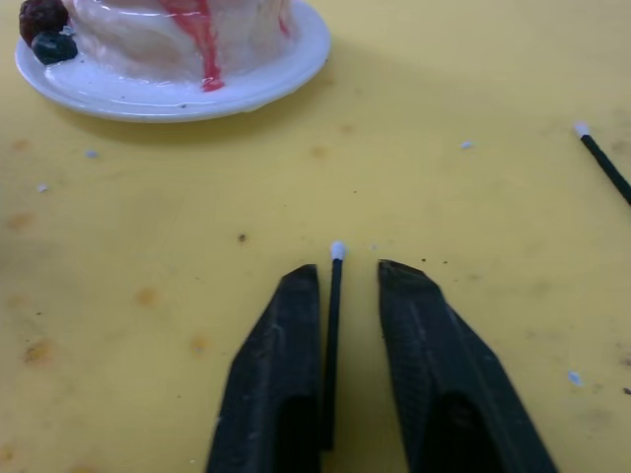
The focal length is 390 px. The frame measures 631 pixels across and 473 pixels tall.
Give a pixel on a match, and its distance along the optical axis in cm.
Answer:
[333,324], 9.6 cm

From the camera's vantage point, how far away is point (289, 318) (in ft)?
0.259

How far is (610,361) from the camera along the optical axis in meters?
0.096

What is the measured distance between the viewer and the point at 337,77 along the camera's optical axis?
168mm

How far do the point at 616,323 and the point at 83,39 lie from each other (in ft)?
0.625

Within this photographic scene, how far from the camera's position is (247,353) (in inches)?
2.92

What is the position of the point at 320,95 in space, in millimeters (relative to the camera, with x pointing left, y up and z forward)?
(-2, 57, 158)

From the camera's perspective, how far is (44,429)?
0.080 metres

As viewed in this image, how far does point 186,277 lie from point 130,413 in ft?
0.113

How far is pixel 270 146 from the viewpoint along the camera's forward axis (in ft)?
0.449

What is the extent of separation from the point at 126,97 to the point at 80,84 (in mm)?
19

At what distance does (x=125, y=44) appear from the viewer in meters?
0.125

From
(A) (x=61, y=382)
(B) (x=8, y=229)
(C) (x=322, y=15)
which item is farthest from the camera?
(C) (x=322, y=15)

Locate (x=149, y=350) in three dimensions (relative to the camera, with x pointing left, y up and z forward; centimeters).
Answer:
(4.0, -2.8, 9.1)

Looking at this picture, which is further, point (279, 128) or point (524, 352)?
point (279, 128)

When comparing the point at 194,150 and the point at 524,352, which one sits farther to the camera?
the point at 194,150

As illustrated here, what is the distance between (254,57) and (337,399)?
4.55 inches

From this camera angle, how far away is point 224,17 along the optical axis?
12.3cm
